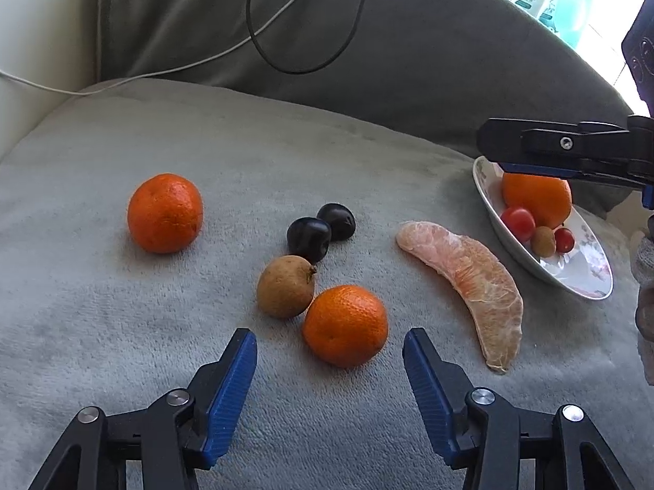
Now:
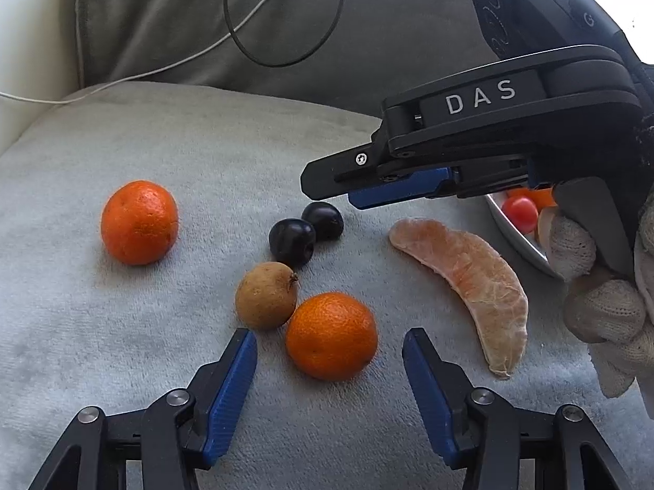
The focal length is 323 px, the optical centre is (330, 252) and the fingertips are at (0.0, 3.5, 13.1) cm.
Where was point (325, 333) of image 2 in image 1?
[342, 320]
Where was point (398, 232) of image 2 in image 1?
[405, 235]
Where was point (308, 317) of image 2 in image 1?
[327, 305]
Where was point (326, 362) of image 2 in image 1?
[341, 347]
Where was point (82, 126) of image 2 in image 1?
[101, 119]
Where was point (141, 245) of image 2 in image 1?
[169, 233]
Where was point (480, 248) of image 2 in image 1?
[481, 252]
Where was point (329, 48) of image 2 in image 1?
[344, 58]
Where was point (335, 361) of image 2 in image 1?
[350, 346]
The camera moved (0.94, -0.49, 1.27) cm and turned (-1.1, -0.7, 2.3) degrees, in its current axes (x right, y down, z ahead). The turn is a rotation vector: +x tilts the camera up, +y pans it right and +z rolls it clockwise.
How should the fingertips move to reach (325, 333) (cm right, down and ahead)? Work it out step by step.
Same point in image 1: (342, 320)
Lens distortion: too large to triangulate
Depth ≈ 11.2 cm
Right of the camera = (x − centre x) × depth / focal length = (325 − 330) × 11.2 / 323 = -0.2 cm
Down from the camera = (y − centre y) × depth / focal length = (333 − 252) × 11.2 / 323 = 2.8 cm
Offset = (right, down, depth) − fingertips = (-0.2, 2.8, 11.2) − (0.0, 3.5, 13.1) = (-0.2, -0.7, -1.9) cm
Would the fingertips close on that exact spot? maybe
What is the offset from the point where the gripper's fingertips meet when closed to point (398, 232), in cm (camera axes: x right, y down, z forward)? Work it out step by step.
Same point in image 1: (405, 235)
Lens distortion: too large to triangulate
Depth ≈ 18.3 cm
Right of the camera = (x − centre x) × depth / focal length = (398 − 330) × 18.3 / 323 = 3.9 cm
Down from the camera = (y − centre y) × depth / focal length = (232 − 252) × 18.3 / 323 = -1.1 cm
Offset = (right, down, depth) − fingertips = (3.9, -1.1, 18.3) − (0.0, 3.5, 13.1) = (3.9, -4.6, 5.2) cm
Would the fingertips close on that exact spot? no
